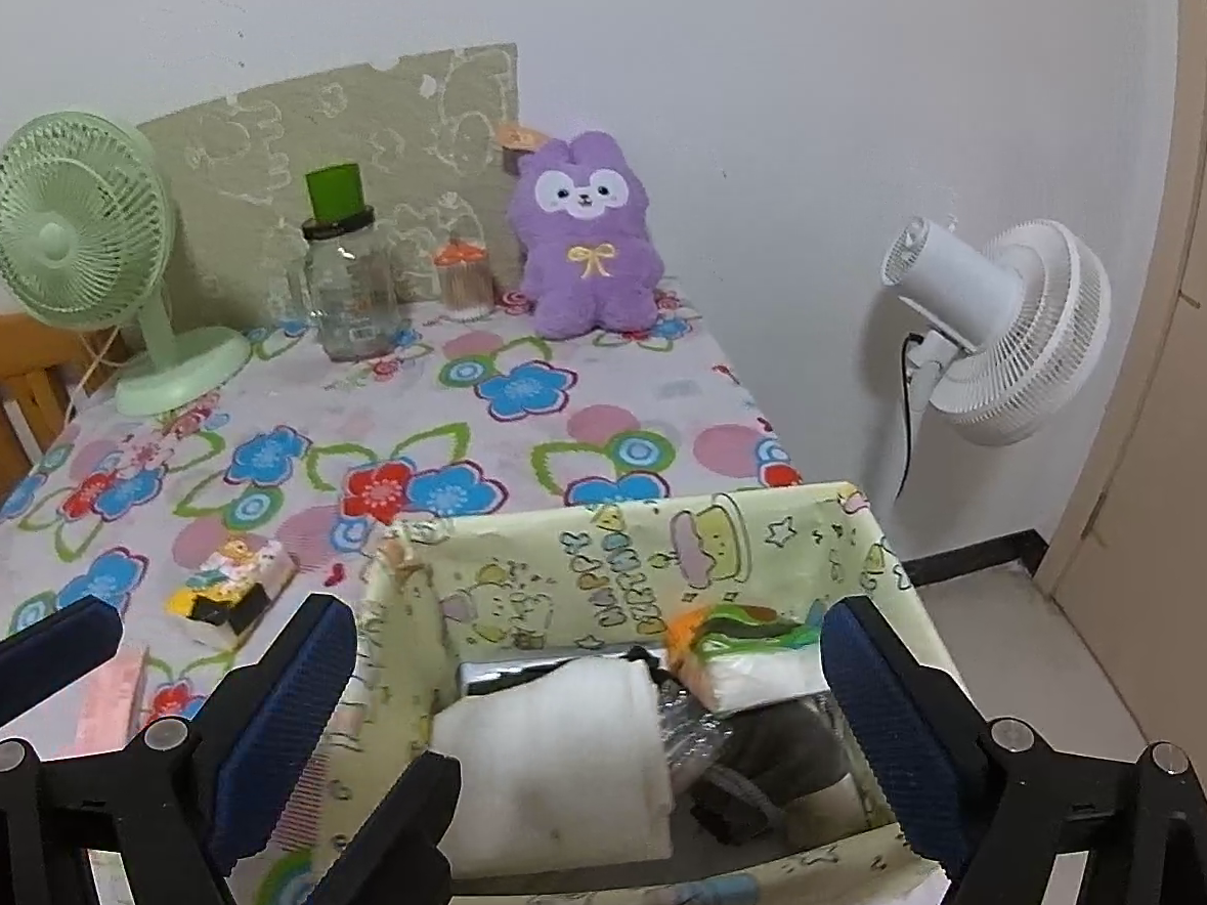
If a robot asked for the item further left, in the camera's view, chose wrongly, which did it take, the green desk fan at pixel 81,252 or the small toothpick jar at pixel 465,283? The small toothpick jar.
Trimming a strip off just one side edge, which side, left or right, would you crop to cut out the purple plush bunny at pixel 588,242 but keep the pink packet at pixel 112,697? Right.
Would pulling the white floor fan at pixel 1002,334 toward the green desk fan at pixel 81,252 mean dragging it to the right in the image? No.
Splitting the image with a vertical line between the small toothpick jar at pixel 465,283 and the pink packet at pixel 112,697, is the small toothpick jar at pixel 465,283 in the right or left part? Right.
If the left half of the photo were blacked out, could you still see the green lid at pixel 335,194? No.
